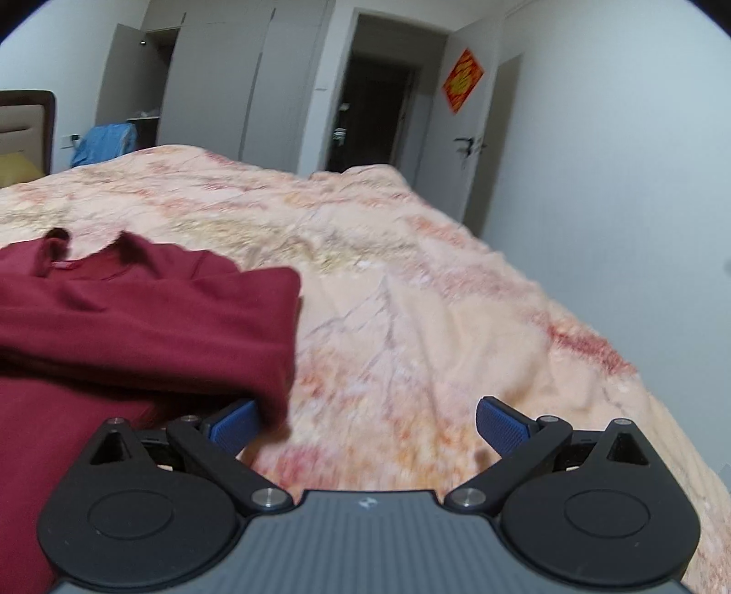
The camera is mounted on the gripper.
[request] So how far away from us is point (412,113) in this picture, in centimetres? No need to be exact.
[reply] Around 349 cm.
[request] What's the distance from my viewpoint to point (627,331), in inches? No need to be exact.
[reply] 44 in or so.
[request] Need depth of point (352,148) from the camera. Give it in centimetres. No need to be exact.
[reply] 385 cm.
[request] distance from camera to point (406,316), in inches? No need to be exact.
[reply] Looks like 11 in.
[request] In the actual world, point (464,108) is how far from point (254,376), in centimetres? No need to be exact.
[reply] The distance is about 242 cm.
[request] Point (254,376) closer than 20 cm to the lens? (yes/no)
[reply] yes
